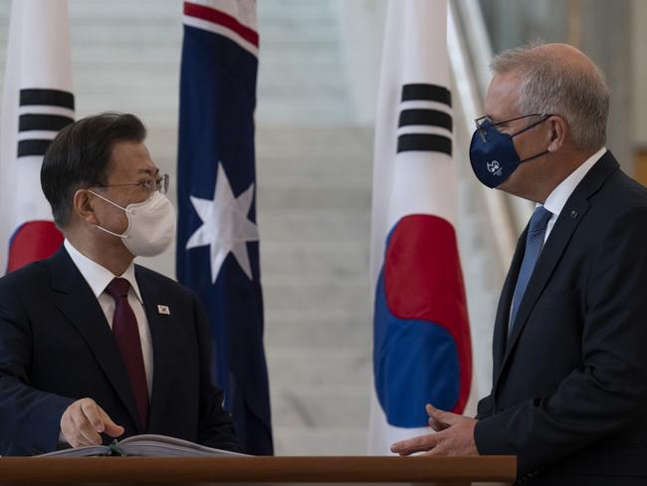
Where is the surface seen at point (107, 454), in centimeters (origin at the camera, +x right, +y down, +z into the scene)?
(-38, 37, 457)

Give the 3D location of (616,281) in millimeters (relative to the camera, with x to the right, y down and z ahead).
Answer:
(566, 74, 4997)

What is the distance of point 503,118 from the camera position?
223 inches

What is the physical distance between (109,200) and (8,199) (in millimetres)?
2193

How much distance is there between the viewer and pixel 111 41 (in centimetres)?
1735

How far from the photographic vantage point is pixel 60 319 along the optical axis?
231 inches

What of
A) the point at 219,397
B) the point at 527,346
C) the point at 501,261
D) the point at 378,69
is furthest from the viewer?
the point at 378,69

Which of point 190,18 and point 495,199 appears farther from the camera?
point 495,199

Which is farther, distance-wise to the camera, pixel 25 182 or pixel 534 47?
pixel 25 182

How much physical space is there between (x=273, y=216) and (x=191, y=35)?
4.86 meters

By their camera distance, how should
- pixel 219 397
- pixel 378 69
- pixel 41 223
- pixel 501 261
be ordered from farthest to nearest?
pixel 378 69, pixel 501 261, pixel 41 223, pixel 219 397

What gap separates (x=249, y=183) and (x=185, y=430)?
256cm

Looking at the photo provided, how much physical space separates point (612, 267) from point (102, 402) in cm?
135

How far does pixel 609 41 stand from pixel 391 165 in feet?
20.0

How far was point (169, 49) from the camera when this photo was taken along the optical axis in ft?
56.4

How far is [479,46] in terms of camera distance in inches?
548

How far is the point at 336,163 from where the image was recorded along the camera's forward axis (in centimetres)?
1405

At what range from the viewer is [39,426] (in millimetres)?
5320

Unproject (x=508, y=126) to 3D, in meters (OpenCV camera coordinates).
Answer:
(0.40, -0.25, 5.66)

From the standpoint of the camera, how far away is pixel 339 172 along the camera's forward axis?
14.0m

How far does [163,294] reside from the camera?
629 cm

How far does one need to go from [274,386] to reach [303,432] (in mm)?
549

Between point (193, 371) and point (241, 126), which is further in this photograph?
point (241, 126)
